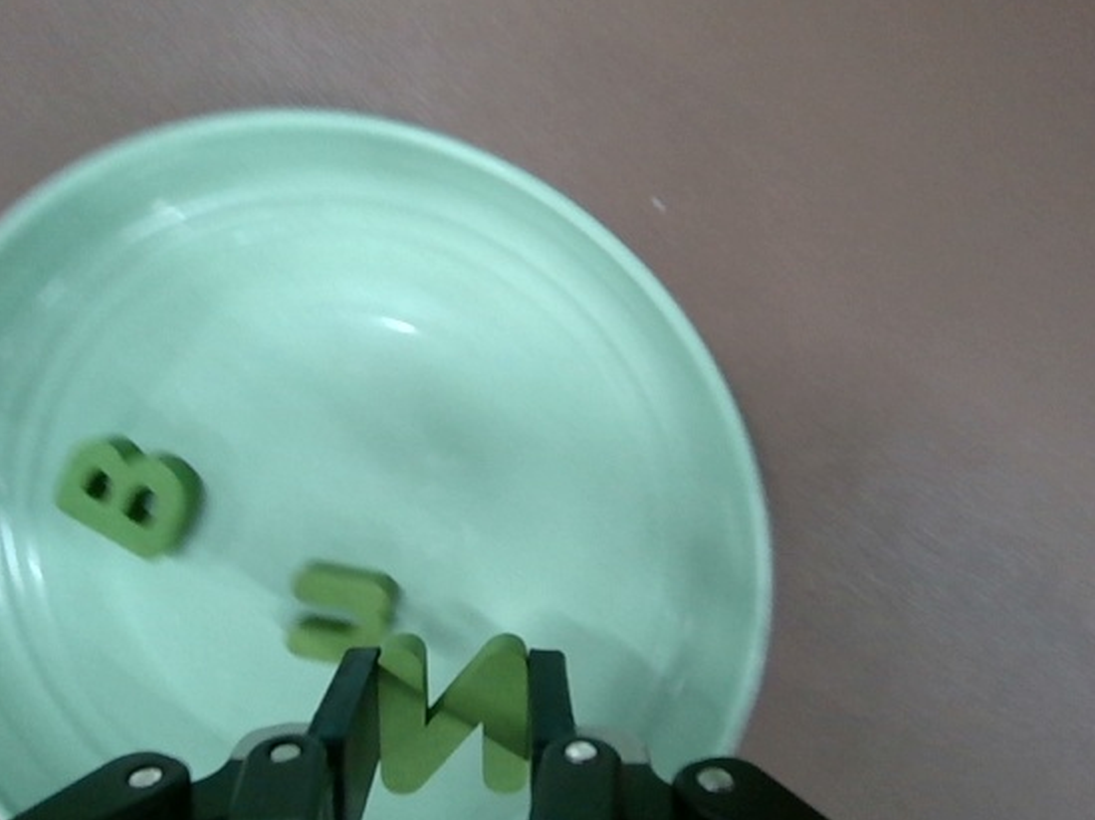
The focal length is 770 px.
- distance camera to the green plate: 7 inches
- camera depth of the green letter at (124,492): 7 inches
